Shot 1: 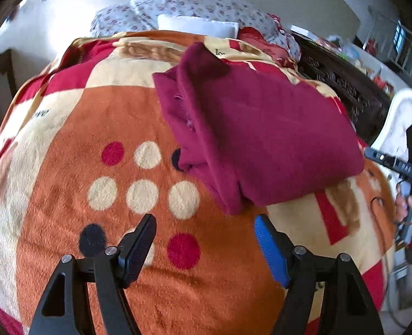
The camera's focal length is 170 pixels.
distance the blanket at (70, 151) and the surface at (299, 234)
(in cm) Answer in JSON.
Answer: {"estimate_cm": 27.3}
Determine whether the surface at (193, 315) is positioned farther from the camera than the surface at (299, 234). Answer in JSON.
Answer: {"estimate": false}
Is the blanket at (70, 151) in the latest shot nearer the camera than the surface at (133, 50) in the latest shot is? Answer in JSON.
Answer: {"estimate": true}
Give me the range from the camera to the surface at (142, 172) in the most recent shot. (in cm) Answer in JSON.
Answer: {"estimate_cm": 16.4}
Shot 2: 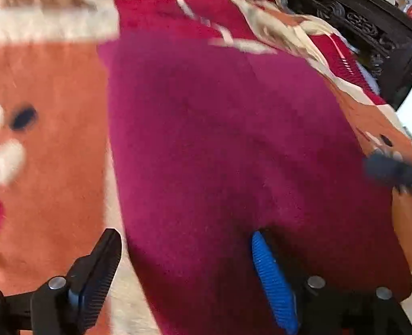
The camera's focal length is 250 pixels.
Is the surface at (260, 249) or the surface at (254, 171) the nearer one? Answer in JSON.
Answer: {"estimate": "surface at (260, 249)"}
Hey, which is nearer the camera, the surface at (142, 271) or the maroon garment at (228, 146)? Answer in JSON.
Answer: {"estimate": "surface at (142, 271)"}
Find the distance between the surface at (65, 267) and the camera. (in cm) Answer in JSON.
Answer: {"estimate_cm": 12.2}
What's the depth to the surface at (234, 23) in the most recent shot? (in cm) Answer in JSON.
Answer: {"estimate_cm": 38.7}
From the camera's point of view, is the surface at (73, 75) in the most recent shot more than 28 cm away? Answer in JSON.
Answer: {"estimate": false}
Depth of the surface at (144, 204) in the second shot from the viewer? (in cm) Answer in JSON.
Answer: {"estimate_cm": 11.5}
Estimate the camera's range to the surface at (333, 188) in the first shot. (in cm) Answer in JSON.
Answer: {"estimate_cm": 20.4}
